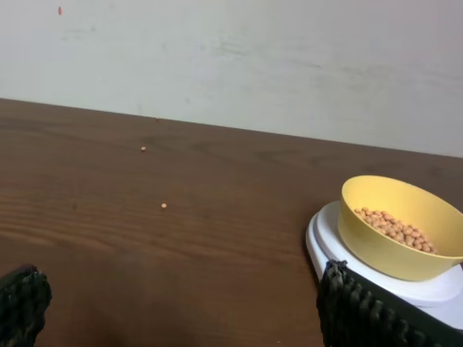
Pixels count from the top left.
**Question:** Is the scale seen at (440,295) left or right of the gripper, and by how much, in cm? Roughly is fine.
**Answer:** 23 cm to the right, roughly.

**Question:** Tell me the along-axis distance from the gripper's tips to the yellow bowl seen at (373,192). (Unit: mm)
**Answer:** 235 mm in the pointing direction.

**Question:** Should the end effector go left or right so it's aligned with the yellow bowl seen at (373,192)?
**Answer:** Confirmed: right.

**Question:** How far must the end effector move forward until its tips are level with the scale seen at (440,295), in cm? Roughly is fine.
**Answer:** About 13 cm, forward only.

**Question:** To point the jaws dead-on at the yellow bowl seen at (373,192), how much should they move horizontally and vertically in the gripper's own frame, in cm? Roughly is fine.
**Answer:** The gripper should go 21 cm to the right and 10 cm down.

